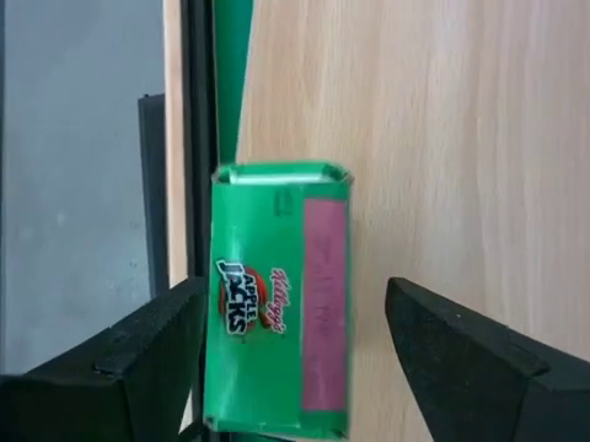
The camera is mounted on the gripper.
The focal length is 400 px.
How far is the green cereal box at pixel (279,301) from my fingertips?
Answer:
0.7 cm.
